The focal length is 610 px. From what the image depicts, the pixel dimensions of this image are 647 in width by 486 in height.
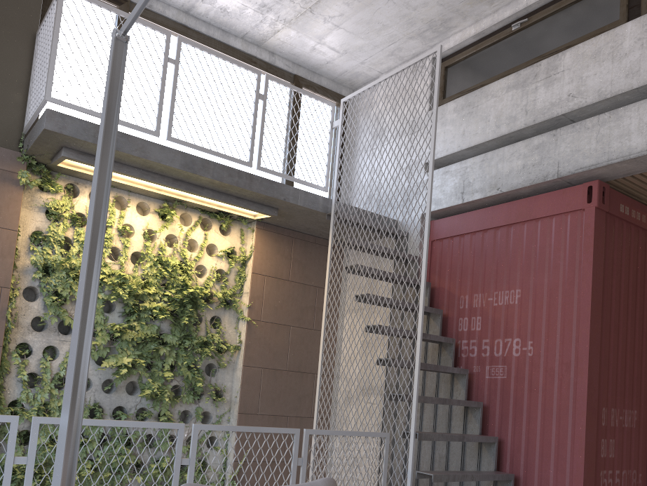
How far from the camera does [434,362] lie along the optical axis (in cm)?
599

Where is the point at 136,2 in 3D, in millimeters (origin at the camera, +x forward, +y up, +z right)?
(6558, 2368, -1870)

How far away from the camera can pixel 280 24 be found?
693cm

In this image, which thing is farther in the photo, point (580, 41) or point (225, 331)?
point (225, 331)

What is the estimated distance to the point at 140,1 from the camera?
2678 millimetres

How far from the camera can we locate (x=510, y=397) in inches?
209

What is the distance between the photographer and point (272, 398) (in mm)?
6536

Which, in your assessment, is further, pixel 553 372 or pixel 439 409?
pixel 439 409

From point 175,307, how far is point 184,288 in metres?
0.23

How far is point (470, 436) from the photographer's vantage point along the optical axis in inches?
196

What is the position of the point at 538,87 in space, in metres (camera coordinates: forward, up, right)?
(5.77, 1.36, 1.91)

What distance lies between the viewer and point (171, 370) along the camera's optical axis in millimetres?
6200

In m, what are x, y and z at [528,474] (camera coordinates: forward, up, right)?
(4.99, -1.94, 1.74)

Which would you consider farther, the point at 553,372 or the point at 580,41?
the point at 580,41

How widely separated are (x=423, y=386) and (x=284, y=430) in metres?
2.19

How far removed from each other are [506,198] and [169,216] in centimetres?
326

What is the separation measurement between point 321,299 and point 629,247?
10.6 feet

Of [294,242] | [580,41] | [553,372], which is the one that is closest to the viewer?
[553,372]

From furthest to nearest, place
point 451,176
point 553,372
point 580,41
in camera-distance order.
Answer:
point 451,176
point 580,41
point 553,372

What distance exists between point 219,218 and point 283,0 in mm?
2240

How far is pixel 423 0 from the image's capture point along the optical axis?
636 centimetres

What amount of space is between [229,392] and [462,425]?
2.48 metres

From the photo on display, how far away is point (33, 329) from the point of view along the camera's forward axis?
560cm
